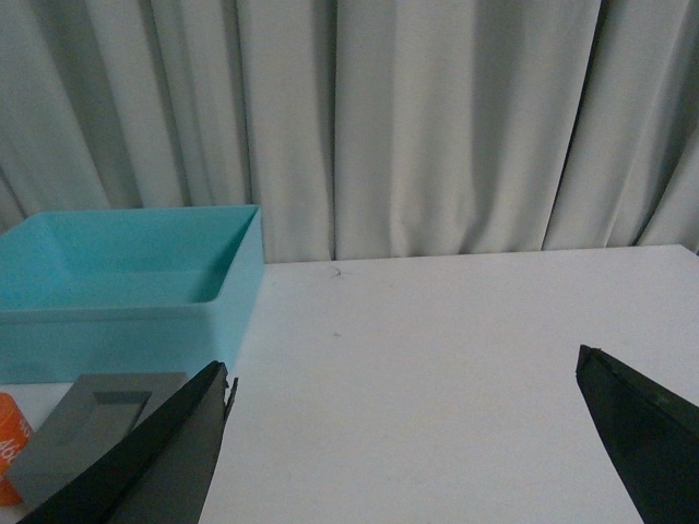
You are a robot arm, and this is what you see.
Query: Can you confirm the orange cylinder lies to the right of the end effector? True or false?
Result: false
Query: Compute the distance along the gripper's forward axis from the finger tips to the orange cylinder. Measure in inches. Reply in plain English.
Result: Looks like 5.8 inches.
